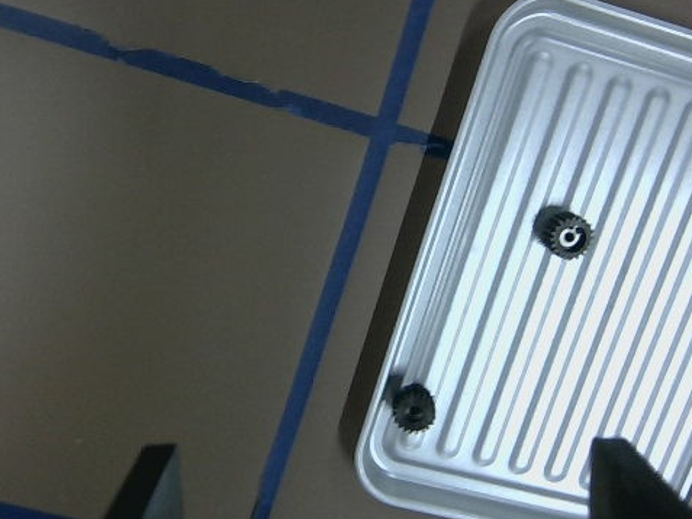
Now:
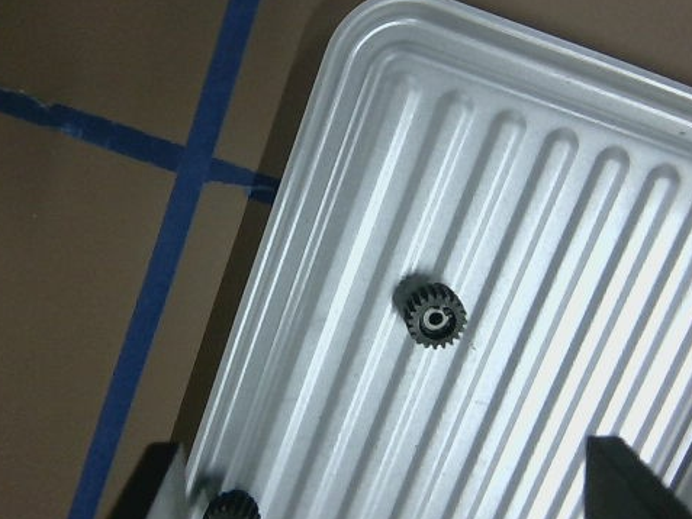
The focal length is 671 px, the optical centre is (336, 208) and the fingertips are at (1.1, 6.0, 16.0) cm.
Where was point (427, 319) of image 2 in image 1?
[562, 237]
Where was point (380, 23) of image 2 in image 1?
[524, 16]
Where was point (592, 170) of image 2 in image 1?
[681, 118]
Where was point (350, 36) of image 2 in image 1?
[504, 28]
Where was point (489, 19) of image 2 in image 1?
[608, 8]
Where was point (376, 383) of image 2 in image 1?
[521, 291]
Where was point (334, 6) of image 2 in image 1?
[489, 5]
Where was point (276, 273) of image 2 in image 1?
[445, 211]
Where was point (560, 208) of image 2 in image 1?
[658, 148]
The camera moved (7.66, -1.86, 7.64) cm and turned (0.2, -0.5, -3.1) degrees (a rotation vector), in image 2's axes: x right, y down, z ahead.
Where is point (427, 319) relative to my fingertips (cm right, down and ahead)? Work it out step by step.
Match in image 1: (562, 237)
Lens distortion: small
Without the rotation = (562, 237) rotated by (-0.2, 0.5, 3.1) degrees = (567, 252)
Disparity in x = 567 - 427 = 140 px
Pixels from centre = 567 - 336 = 231 px
Depth = (focal length * move right - pixels from centre * move ahead) / disparity = (671 * 7.66 - 231 * 7.64) / 140 = (5139.86 - 1764.84) / 140 = 3375.02 / 140 = 24.1 cm
Right of the camera = (x - centre x) * depth / focal length = (427 - 336) * 24.1 / 671 = 3.3 cm
Down from the camera = (y - centre y) * depth / focal length = (319 - 208) * 24.1 / 671 = 4.0 cm
From the fingertips = (right, down, depth) - fingertips = (3.3, 4.0, 24.1) - (1.1, 6.0, 16.0) = (2.2, -2.0, 8.1) cm
Between the fingers? no
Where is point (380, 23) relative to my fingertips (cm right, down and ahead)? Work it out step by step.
Match in image 1: (524, 16)
Lens distortion: small
Without the rotation = (524, 16) rotated by (-0.2, 0.5, 3.1) degrees = (540, 29)
Disparity in x = 540 - 380 = 160 px
Pixels from centre = 540 - 336 = 204 px
Depth = (focal length * move right - pixels from centre * move ahead) / disparity = (671 * 7.66 - 204 * 7.64) / 160 = (5139.86 - 1558.56) / 160 = 3581.3 / 160 = 22.4 cm
Right of the camera = (x - centre x) * depth / focal length = (380 - 336) * 22.4 / 671 = 1.5 cm
Down from the camera = (y - centre y) * depth / focal length = (23 - 208) * 22.4 / 671 = -6.2 cm
From the fingertips = (right, down, depth) - fingertips = (1.5, -6.2, 22.4) - (1.1, 6.0, 16.0) = (0.4, -12.2, 6.4) cm
Between the fingers? no
